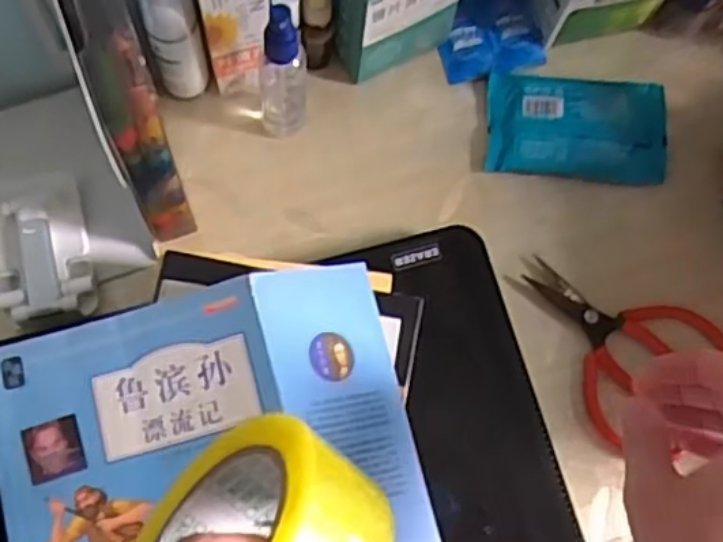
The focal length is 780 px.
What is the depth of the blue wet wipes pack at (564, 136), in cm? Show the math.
Opposite edges: (486, 123), (668, 137)
True span ≈ 13.6 cm
Apparent span = sqrt((668 - 486)^2 + (137 - 123)^2) = 183 px
Distance = focal length * true span / apparent span = 780 * 13.6 / 183 = 58.0 cm
